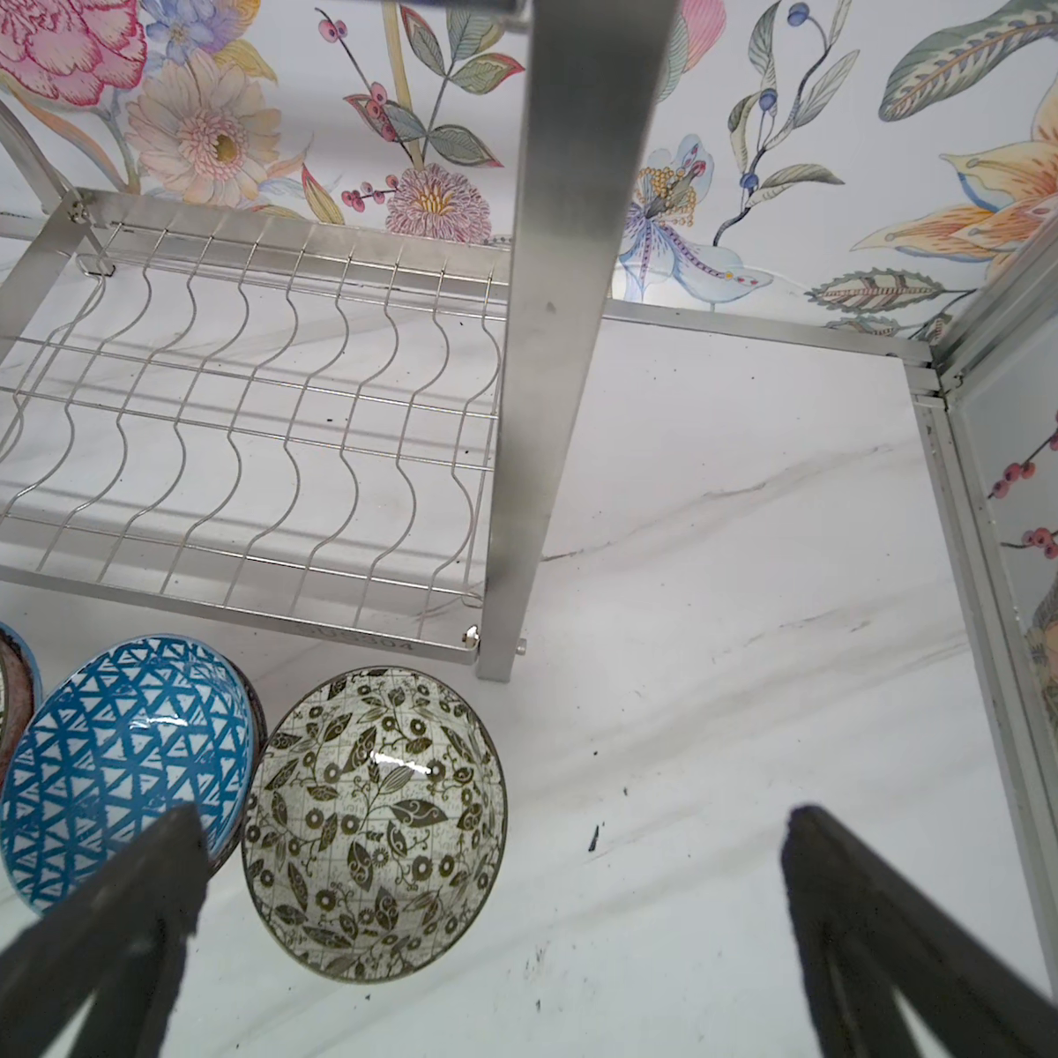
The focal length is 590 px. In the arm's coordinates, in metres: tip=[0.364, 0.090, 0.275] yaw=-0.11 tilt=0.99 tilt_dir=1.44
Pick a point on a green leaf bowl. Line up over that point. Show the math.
Green leaf bowl: at (375, 825)
Spot straight below the gripper: (469, 854)
Error right in the picture ≈ -0.049 m
Error up in the picture ≈ 0.013 m
Picture right, in the arm's axes = (cos(yaw), sin(yaw)) = (cos(-0.11), sin(-0.11)) = (0.994, -0.110)
Picture up, in the arm's axes = (-sin(yaw), cos(yaw)) = (0.110, 0.994)
Move = error right × picture right + error up × picture up = -0.049 × (0.994, -0.110) + 0.013 × (0.110, 0.994) = (-0.047, 0.018) m
Target = tip + move = (0.364, 0.090) + (-0.047, 0.018) = (0.317, 0.108) m
Length of the move = √((-0.047)² + 0.018²) = 0.050 m
Lined up before the move (within 0.02 m)? 0.050 ≥ 0.02, so no
